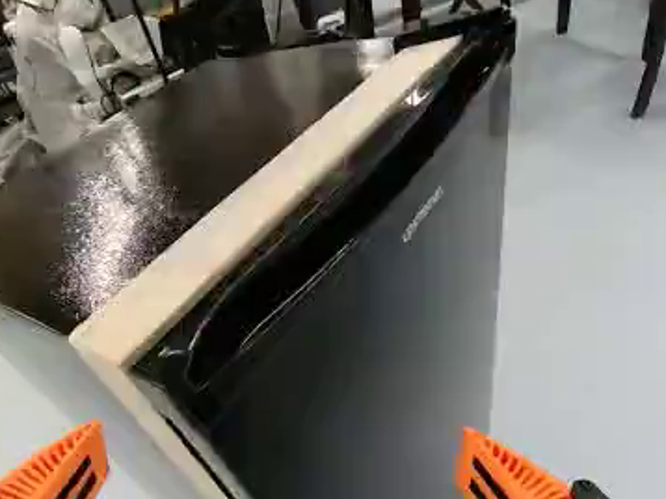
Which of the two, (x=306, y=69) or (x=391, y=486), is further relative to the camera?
(x=306, y=69)

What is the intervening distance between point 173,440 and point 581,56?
9.700 ft

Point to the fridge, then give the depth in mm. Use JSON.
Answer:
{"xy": [374, 321], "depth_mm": 322}

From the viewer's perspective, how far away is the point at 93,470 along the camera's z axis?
0.146 m

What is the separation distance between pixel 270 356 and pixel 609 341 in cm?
113.5

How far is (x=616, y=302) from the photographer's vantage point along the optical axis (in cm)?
120.6

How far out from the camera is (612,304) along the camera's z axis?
120.3cm

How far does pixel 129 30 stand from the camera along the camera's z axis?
2.375 metres

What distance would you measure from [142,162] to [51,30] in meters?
2.255

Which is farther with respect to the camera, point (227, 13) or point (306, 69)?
point (227, 13)

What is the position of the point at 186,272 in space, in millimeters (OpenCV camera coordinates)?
(-80, 13, 239)

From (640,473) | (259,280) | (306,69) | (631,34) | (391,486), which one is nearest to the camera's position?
(259,280)

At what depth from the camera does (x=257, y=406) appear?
224 millimetres

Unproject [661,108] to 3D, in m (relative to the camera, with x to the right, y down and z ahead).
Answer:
(1.284, -0.531, 2.006)

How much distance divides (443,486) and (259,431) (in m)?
0.498

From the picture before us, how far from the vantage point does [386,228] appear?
1.014 feet

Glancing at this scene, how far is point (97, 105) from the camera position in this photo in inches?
89.00

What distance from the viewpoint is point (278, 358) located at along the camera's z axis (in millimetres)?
232
